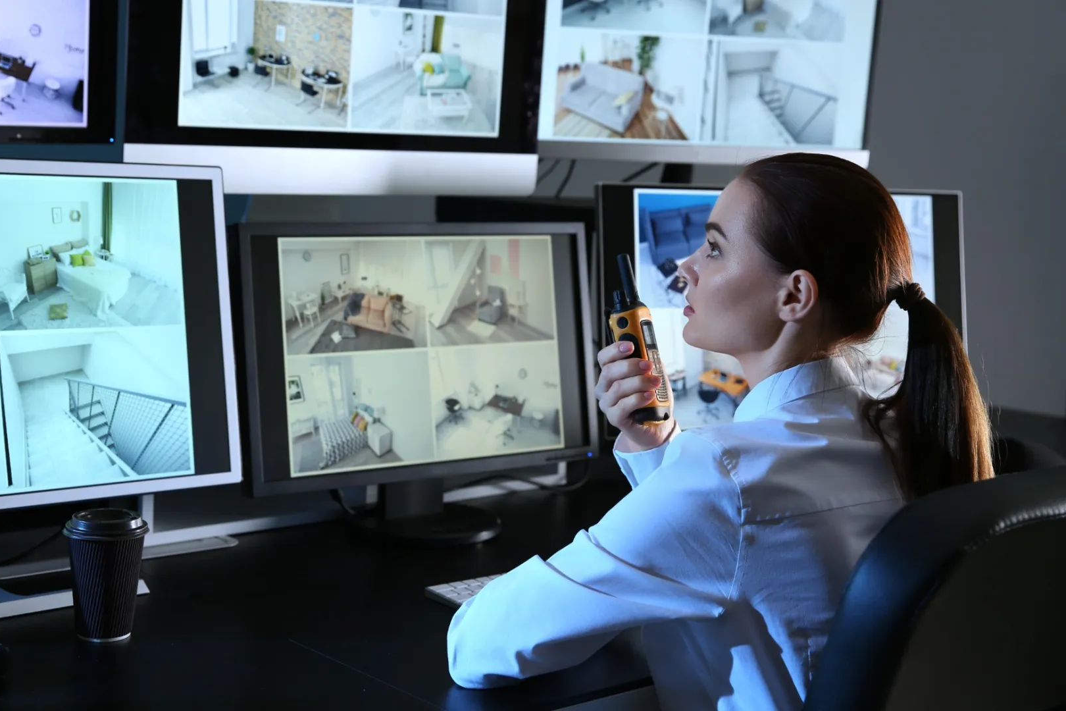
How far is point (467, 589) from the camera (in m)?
1.217
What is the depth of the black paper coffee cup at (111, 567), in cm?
106.0
